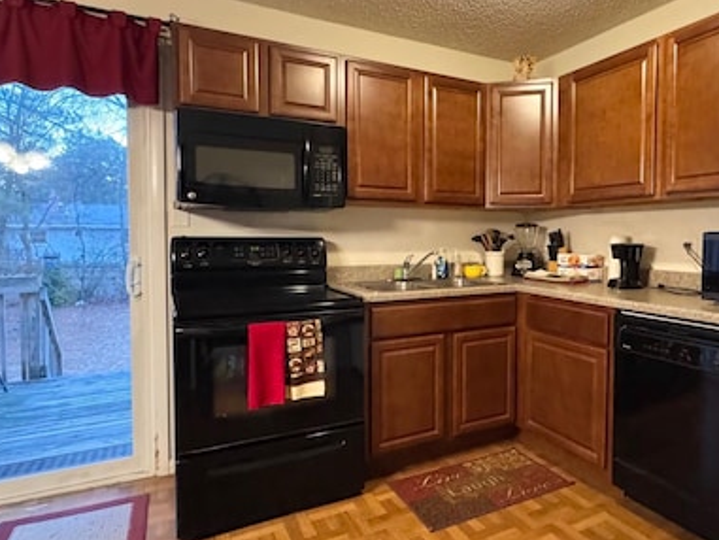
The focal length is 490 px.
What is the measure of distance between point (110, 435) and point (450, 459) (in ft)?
5.75

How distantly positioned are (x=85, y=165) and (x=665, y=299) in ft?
9.19

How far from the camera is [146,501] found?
2453 mm

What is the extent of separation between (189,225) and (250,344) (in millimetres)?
857

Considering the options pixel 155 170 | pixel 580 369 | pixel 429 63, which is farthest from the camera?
pixel 429 63

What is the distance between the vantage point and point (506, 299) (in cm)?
260

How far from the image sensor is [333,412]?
2268 mm

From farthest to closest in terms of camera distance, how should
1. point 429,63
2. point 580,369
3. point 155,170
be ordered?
point 429,63 → point 155,170 → point 580,369

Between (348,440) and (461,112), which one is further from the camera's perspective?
(461,112)

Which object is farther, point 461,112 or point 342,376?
point 461,112

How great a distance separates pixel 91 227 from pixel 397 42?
78.2 inches

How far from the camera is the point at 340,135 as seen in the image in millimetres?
2552

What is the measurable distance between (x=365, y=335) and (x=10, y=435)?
1768mm

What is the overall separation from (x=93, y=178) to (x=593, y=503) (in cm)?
282

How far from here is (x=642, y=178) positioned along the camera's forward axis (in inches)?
85.0

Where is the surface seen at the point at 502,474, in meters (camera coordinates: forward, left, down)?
(2.39, -0.74, 1.03)

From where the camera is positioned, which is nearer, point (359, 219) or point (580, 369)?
point (580, 369)

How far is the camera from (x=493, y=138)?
9.41 ft

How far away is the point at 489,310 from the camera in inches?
101

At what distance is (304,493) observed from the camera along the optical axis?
2237 mm

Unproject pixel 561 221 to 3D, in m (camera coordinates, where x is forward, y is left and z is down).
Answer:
(3.14, -1.40, -0.33)

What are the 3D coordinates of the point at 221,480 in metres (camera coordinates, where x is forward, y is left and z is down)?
(2.12, 0.53, 0.85)

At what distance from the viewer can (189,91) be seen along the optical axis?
2354 millimetres
